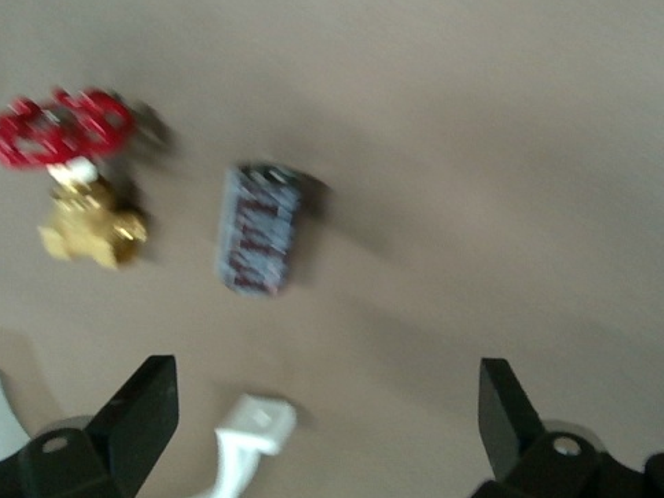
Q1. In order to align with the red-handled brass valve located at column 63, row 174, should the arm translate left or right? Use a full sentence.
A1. Relative to the gripper, the red-handled brass valve located at column 63, row 174 is on the left.

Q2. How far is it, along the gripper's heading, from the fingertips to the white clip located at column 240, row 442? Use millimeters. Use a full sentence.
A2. Measured along the approach axis, the fingertips are short of the white clip located at column 240, row 442 by 63 millimeters.

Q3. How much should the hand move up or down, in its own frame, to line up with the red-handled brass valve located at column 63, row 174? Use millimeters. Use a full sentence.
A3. The up/down offset of the red-handled brass valve located at column 63, row 174 from the tool axis, in the end effector's frame, is 63 millimeters up.

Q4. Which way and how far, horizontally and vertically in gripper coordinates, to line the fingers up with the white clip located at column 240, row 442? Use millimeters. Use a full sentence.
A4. Aligning the claw with the white clip located at column 240, row 442 in the gripper frame takes 43 millimeters left and 56 millimeters down.

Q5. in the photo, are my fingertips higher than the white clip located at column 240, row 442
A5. Yes.

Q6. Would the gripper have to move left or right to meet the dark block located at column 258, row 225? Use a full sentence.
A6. To center on the dark block located at column 258, row 225, the arm must translate left.

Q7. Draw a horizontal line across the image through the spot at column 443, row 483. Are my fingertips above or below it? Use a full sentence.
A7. In the image, the fingertips are above the spot at column 443, row 483.

